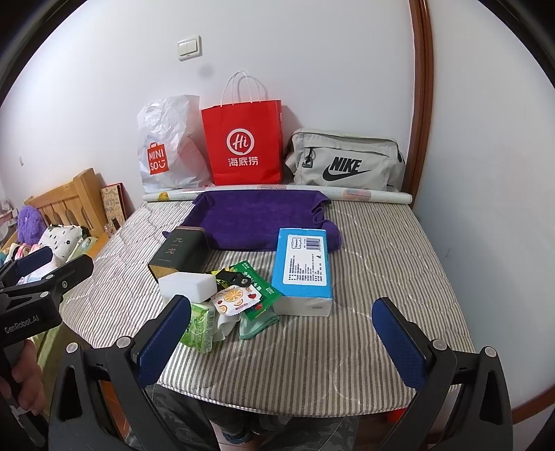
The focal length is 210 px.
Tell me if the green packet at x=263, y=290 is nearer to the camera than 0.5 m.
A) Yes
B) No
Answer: A) Yes
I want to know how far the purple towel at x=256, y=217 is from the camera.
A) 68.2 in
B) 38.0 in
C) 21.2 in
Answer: C) 21.2 in
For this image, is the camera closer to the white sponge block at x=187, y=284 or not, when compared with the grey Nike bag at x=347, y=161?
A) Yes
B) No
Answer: A) Yes
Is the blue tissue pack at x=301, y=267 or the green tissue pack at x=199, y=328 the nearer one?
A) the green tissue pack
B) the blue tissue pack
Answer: A) the green tissue pack
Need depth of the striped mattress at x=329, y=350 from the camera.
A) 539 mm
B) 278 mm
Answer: B) 278 mm
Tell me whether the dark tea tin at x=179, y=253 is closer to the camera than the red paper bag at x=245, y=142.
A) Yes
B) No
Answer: A) Yes
